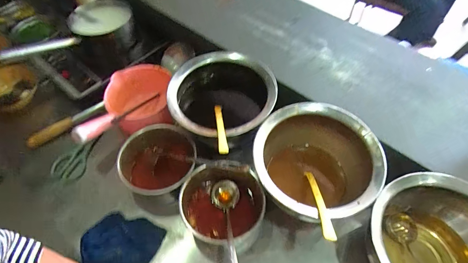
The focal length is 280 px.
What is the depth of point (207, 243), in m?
0.539
